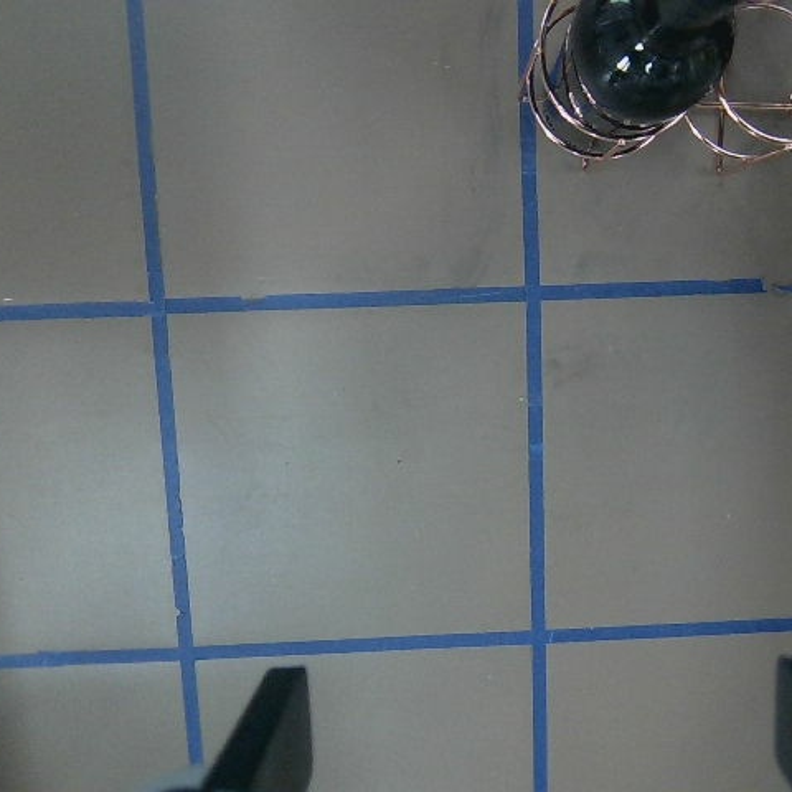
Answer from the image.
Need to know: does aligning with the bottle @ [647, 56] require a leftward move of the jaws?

No.

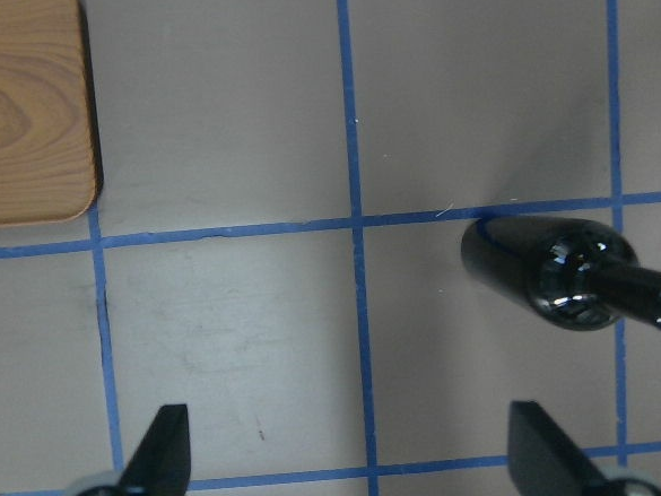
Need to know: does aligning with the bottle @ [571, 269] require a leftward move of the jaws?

No.

